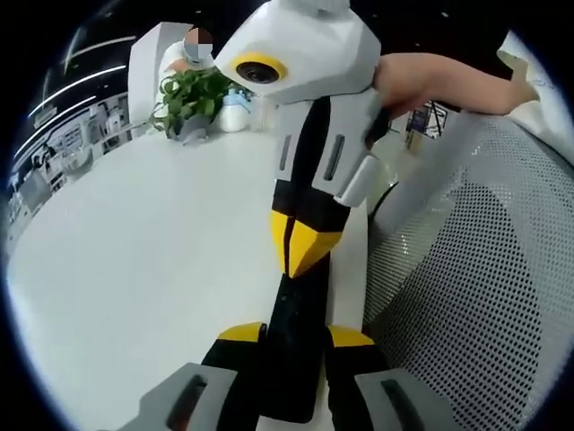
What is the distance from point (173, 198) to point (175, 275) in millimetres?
143

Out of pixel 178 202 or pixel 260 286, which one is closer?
pixel 260 286

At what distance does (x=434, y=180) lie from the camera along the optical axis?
0.497 ft

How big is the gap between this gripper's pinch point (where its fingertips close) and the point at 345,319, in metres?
0.044

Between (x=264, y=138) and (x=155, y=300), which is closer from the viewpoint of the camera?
(x=155, y=300)

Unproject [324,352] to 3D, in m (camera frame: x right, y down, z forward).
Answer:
(0.017, 0.074, 0.097)

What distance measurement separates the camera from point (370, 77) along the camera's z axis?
0.201 feet

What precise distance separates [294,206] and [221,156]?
320 millimetres

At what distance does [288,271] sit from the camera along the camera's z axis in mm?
144

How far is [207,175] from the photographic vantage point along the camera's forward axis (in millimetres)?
294

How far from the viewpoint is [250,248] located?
180 millimetres

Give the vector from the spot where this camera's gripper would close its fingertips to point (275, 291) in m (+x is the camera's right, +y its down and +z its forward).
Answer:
(-0.014, -0.001, 0.023)

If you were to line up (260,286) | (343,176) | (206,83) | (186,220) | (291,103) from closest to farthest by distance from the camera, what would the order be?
1. (343,176)
2. (291,103)
3. (260,286)
4. (186,220)
5. (206,83)

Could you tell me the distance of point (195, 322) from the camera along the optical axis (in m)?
0.116

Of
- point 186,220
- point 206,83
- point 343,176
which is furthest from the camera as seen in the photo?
point 206,83

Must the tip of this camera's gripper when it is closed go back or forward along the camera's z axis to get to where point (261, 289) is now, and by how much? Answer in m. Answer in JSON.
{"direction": "forward", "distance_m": 0.023}

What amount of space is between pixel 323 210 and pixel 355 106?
2.40 inches

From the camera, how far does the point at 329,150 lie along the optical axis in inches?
3.81

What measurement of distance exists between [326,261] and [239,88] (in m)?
0.656

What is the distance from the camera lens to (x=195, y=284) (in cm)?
14.1

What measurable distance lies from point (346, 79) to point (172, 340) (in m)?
0.194

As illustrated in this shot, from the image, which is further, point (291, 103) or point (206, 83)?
point (206, 83)

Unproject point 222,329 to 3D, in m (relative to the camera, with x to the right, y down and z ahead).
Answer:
(-0.053, 0.072, 0.117)

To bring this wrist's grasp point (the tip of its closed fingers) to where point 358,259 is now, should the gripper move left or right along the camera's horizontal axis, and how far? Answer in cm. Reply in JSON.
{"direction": "right", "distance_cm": 6.4}

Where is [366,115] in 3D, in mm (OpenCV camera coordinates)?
(34, -55, 75)

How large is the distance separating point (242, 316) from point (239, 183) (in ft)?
0.679

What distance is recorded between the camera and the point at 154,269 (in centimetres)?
14.3
